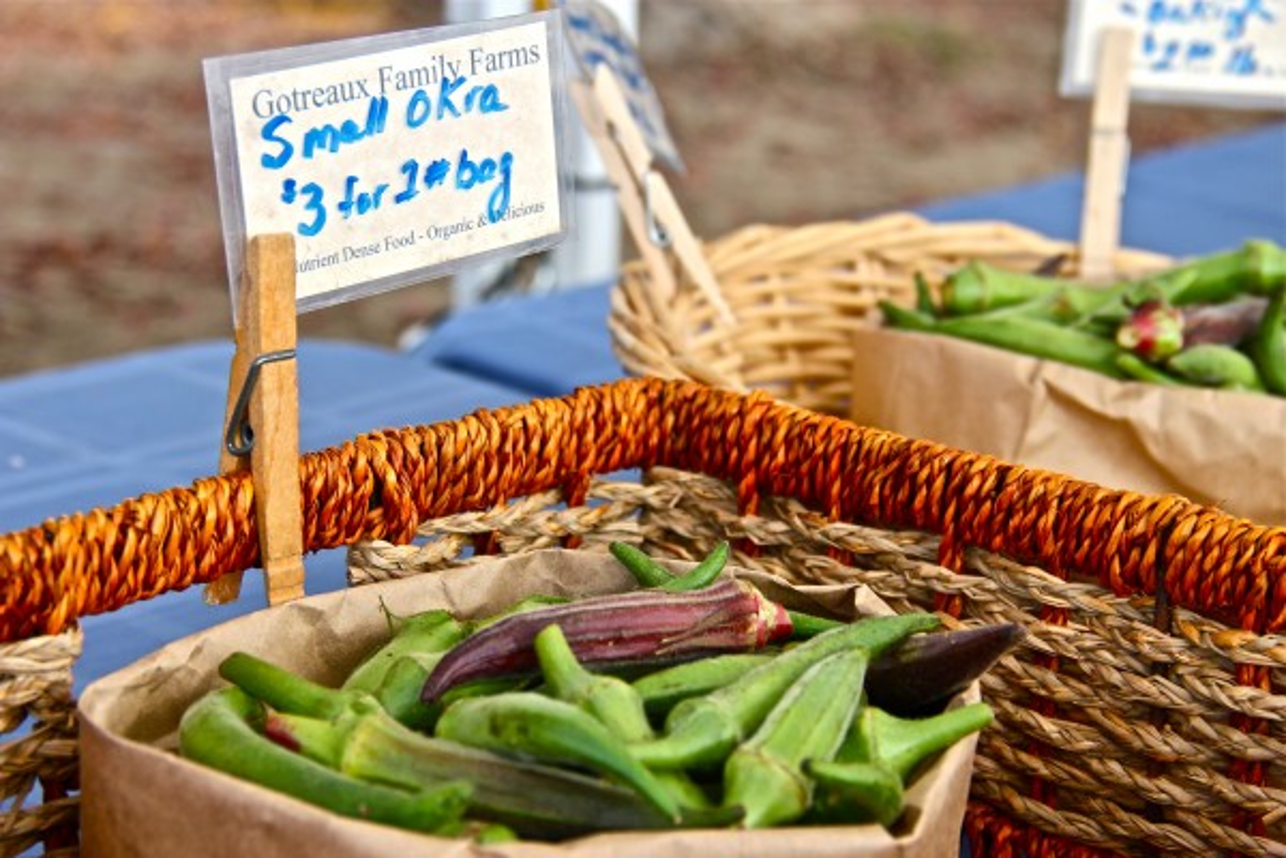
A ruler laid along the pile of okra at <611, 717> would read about 16.6 cm.
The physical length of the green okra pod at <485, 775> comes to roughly 9.3 cm.
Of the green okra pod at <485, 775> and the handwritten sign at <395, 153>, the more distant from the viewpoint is the handwritten sign.
